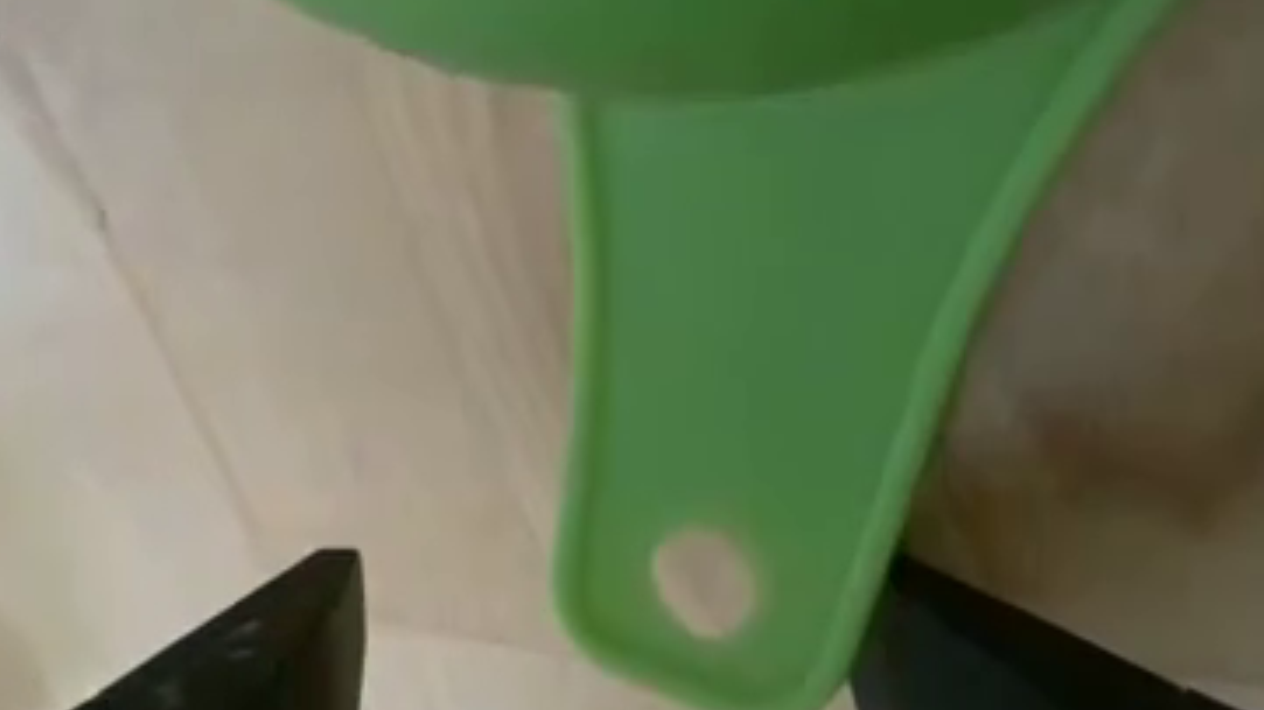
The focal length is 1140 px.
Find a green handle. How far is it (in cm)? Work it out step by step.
Pixel: (793, 218)
Opposite edges: (572, 142), (963, 337)
Apparent span = √((963 − 572)² + (337 − 142)²) = 437 px
Actual span ≈ 3.4 cm
Distance = focal length × actual span ÷ apparent span = 1140 × 3.4 ÷ 437 = 8.9 cm
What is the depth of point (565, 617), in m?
0.12
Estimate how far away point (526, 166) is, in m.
0.10
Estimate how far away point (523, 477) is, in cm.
11.7
